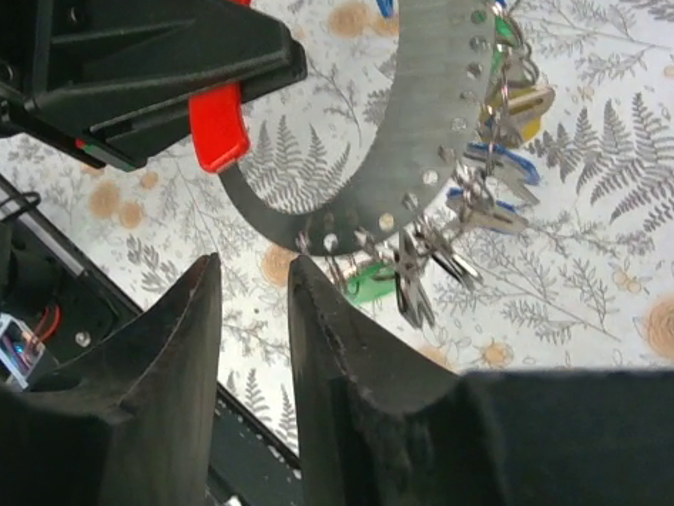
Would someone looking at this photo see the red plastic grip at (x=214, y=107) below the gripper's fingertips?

no

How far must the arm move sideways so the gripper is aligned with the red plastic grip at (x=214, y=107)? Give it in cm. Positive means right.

-1.3

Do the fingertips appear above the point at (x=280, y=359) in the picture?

yes

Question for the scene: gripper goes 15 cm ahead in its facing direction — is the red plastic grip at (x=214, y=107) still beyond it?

no

